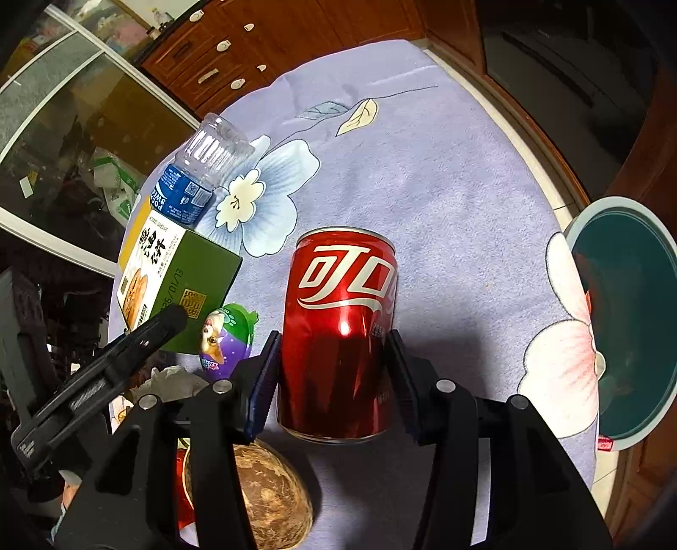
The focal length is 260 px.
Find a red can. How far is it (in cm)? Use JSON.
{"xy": [334, 392], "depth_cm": 9.5}
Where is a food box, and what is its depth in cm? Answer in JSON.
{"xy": [168, 264], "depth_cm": 15.2}
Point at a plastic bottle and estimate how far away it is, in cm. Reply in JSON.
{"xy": [184, 188], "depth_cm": 22.0}
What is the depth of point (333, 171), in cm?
19.6
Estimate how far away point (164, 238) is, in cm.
16.5
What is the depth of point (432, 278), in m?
0.140
